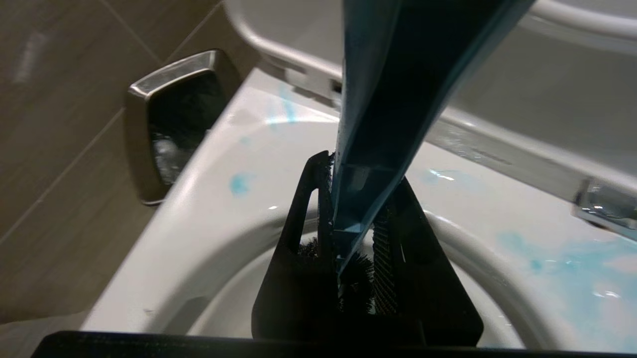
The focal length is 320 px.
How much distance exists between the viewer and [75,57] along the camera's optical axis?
0.398 meters

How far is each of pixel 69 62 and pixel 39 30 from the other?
0.043 m

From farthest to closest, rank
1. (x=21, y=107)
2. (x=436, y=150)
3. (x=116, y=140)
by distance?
1. (x=116, y=140)
2. (x=21, y=107)
3. (x=436, y=150)

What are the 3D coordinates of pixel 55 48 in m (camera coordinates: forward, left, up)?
(0.378, 0.312, 0.152)

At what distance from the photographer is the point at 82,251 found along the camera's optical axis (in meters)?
0.539

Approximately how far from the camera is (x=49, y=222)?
472mm

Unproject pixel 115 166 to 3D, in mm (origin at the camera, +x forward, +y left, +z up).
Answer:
(511, 327, 18)

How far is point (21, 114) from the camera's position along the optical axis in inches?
15.09

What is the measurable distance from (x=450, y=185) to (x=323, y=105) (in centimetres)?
11.4

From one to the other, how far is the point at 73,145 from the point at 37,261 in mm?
197

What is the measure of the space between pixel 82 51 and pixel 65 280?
1.255ft

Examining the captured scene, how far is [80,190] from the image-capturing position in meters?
0.484

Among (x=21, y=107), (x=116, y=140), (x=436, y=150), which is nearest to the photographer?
(x=436, y=150)

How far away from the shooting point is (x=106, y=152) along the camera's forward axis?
488mm

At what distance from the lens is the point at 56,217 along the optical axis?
0.477 metres

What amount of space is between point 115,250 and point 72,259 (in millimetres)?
70

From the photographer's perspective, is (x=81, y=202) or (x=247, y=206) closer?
(x=247, y=206)

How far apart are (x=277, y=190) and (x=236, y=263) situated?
0.214 feet

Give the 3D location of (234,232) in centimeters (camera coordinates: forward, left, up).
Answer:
(23.5, 6.3, -4.0)

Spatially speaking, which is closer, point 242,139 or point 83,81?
point 242,139

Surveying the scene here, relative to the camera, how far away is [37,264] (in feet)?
1.600

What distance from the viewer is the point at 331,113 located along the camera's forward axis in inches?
10.21
